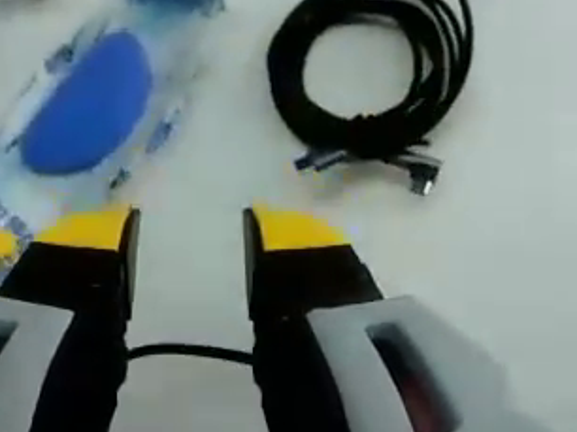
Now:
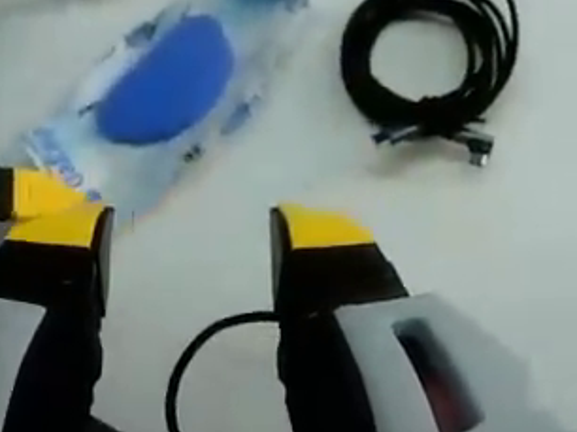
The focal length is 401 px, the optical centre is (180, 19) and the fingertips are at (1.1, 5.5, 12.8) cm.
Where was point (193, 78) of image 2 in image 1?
[111, 100]
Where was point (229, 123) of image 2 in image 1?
[152, 144]
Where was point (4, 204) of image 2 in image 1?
out of view
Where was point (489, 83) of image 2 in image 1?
[439, 95]
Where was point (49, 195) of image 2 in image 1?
out of view
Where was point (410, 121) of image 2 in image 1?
[340, 145]
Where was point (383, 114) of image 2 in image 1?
[314, 134]
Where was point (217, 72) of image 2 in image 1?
[136, 92]
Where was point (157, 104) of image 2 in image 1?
[76, 132]
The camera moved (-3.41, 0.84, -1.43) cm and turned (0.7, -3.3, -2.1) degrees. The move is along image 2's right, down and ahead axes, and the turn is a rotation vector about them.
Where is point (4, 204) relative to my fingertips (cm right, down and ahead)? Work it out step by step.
Match in image 1: out of view, so can't triangulate
Depth ≈ 17.0 cm
Right of the camera ≈ -8.7 cm
Down from the camera ≈ 9.2 cm
From the fingertips = (right, down, depth) - fingertips = (-8.7, 9.2, 17.0) - (1.1, 5.5, 12.8) = (-9.8, 3.7, 4.2) cm
Between the fingers? no
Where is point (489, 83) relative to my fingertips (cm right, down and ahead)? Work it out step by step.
Match in image 1: (439, 95)
Lens distortion: too large to triangulate
Depth ≈ 15.4 cm
Right of the camera ≈ 15.4 cm
Down from the camera ≈ 3.2 cm
From the fingertips = (right, down, depth) - fingertips = (15.4, 3.2, 15.4) - (1.1, 5.5, 12.8) = (14.3, -2.3, 2.6) cm
Between the fingers? no
